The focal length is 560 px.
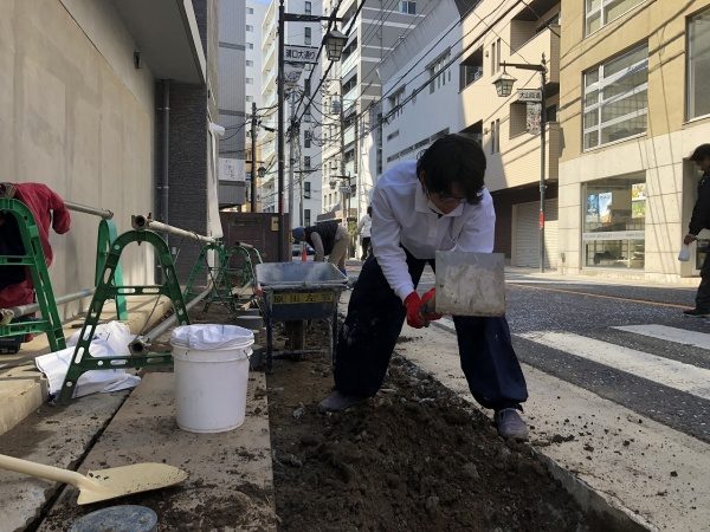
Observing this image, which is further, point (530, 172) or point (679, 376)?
point (530, 172)

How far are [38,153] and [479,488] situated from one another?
14.0ft

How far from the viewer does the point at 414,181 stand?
289 cm

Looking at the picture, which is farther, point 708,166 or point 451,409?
point 708,166

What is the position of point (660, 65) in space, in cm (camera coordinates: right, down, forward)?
(743, -487, 1371)

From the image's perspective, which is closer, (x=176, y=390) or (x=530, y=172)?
(x=176, y=390)

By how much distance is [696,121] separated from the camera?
41.5 ft

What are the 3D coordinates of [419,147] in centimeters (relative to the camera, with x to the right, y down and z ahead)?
(376, -693, 3288)

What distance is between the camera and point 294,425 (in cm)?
315

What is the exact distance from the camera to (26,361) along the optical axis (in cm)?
338

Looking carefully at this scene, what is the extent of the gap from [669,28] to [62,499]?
51.2ft

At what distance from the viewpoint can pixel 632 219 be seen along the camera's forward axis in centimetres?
1545

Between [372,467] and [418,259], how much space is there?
1.17m

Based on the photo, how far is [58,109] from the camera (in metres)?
5.14

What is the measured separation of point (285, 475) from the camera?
246 cm

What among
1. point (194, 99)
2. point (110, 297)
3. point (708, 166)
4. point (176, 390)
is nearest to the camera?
point (176, 390)

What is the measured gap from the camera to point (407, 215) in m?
2.89

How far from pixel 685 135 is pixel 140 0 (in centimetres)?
1180

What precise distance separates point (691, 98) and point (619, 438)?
42.1 feet

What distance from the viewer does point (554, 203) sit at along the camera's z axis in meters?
21.7

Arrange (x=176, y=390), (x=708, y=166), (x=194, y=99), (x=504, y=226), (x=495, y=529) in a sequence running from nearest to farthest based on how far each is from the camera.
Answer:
(x=495, y=529) → (x=176, y=390) → (x=708, y=166) → (x=194, y=99) → (x=504, y=226)

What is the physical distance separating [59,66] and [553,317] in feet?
20.5

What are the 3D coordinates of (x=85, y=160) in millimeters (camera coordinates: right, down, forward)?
(-2841, -1118, 5957)
